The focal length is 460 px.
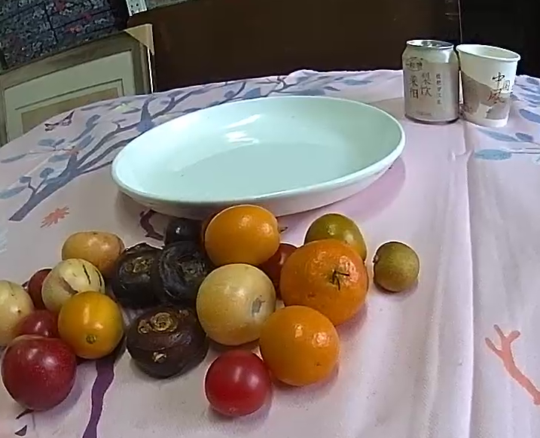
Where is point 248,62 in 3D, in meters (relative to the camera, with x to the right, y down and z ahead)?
(-0.054, -0.453, 1.277)

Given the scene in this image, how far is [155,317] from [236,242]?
0.192 feet

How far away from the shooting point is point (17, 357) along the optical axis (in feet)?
0.653

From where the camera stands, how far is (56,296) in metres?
0.249

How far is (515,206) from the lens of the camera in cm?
31.7

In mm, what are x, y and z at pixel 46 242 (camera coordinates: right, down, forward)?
(-194, 14, 372)

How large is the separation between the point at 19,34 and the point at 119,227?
150.1 centimetres

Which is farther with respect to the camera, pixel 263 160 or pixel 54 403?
pixel 263 160

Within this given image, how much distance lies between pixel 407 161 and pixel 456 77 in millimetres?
149

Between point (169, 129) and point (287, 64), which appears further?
point (287, 64)

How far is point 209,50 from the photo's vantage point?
1283 millimetres

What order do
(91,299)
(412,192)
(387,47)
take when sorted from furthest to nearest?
1. (387,47)
2. (412,192)
3. (91,299)

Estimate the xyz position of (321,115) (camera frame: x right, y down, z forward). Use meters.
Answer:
(0.056, -0.112, 0.489)

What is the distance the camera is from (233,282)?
8.86 inches

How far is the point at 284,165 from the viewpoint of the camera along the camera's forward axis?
1.368 ft

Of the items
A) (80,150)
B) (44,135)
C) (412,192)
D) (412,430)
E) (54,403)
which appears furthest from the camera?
(44,135)

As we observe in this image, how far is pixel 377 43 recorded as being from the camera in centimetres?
118.6

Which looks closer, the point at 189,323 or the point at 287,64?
the point at 189,323

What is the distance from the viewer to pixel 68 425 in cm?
19.9

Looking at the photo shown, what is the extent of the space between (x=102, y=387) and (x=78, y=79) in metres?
1.343

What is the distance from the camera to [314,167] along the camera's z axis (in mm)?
409

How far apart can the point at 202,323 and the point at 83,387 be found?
0.248 feet

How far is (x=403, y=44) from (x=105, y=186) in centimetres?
100.2
